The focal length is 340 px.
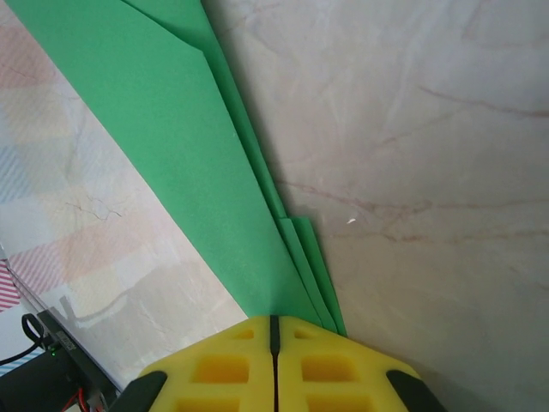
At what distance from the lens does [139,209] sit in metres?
0.132

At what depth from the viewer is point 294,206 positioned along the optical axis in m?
0.077

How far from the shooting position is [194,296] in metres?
0.126

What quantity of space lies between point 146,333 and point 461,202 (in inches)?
6.77

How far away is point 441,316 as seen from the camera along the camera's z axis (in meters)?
0.061

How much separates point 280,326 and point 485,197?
53 millimetres

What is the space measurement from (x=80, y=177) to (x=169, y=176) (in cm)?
9.5

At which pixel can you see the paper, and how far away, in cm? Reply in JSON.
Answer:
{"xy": [164, 129], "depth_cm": 8.9}

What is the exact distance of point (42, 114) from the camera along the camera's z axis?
6.87 inches

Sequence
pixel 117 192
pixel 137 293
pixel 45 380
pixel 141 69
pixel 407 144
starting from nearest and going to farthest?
1. pixel 407 144
2. pixel 141 69
3. pixel 117 192
4. pixel 137 293
5. pixel 45 380

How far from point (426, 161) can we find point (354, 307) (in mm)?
37

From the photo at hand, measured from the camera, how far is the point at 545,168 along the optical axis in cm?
4.4

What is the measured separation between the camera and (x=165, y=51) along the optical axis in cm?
7.7

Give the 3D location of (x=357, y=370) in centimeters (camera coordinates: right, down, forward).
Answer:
(1.7, 3.1, 6.4)

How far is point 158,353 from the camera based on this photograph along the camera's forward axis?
0.176m

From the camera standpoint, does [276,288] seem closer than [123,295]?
Yes

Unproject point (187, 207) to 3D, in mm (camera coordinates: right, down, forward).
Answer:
(-24, 0, 98)

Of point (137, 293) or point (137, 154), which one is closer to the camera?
point (137, 154)
